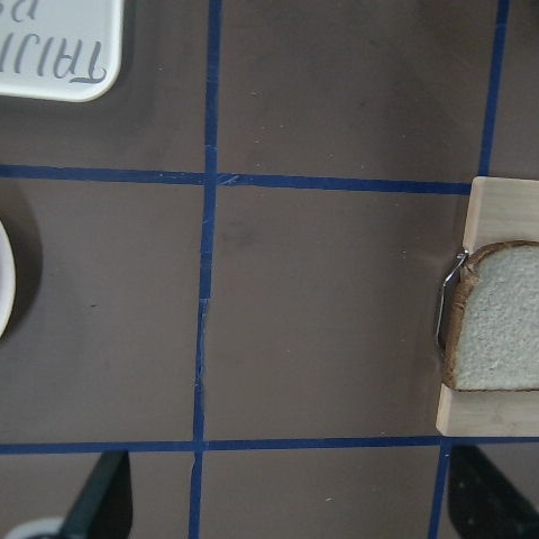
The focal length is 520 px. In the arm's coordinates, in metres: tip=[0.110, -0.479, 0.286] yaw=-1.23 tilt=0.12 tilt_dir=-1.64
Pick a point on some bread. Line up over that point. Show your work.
Bread: pixel (512, 300)
Going straight down, the gripper lands at: (224, 290)
Error right in the image ≈ 0.248 m
Error up in the image ≈ -0.014 m
Image right, in the arm's axes = (cos(yaw), sin(yaw)) = (cos(-1.23), sin(-1.23)) = (0.334, -0.942)
Image up, in the arm's axes = (-sin(yaw), cos(yaw)) = (0.942, 0.334)
Move = error right × image right + error up × image up = 0.248 × (0.334, -0.942) + (-0.014) × (0.942, 0.334) = (0.070, -0.238) m
Target = tip + move = (0.110, -0.479) + (0.070, -0.238) = (0.180, -0.717) m
Length of the move = √(0.070² + (-0.238)²) = 0.248 m
Lined up before the move (within 0.02 m)? 0.248 ≥ 0.02, so no
